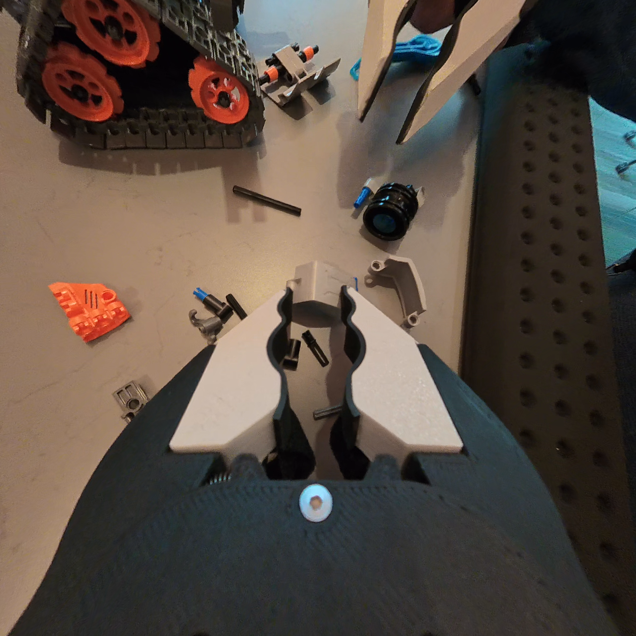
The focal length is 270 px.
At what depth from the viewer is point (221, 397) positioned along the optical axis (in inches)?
2.93

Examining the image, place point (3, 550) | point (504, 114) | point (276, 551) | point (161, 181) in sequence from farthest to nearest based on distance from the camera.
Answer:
point (504, 114)
point (161, 181)
point (3, 550)
point (276, 551)

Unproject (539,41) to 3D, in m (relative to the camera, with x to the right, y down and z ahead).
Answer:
(0.208, -0.260, 0.250)

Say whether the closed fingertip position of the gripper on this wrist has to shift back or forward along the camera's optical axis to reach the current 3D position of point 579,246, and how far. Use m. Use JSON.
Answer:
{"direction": "forward", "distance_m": 0.038}

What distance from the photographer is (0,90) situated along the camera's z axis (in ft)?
0.565

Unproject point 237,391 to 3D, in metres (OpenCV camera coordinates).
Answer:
(-0.023, 0.021, 0.076)

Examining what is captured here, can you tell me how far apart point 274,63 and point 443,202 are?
6.56 inches

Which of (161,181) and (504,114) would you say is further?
(504,114)

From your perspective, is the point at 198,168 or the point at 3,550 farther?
the point at 198,168

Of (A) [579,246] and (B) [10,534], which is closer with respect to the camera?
(B) [10,534]

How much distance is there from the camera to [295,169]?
194mm

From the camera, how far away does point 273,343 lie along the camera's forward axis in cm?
9.7

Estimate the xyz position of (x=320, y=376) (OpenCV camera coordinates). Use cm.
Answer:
(0.2, 3.4, 15.7)

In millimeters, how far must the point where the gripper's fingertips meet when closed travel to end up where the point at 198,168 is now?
122

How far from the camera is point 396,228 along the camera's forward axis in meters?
0.174

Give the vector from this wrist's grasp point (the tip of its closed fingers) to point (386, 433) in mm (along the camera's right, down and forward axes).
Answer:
(17, 44, -87)

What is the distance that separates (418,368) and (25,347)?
18.9 cm

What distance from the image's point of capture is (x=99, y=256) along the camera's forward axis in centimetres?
15.5

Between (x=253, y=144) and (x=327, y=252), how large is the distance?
3.88 inches

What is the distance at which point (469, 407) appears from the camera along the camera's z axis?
7.2cm

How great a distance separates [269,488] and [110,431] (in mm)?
127

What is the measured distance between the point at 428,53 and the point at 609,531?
1.168 feet

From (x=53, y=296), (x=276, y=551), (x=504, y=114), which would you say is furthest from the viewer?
(x=504, y=114)

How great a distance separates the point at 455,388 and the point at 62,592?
91 millimetres

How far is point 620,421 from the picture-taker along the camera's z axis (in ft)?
0.519

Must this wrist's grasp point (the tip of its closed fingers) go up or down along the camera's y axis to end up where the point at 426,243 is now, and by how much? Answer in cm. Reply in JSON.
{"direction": "up", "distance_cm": 3.9}

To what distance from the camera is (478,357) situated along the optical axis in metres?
0.161
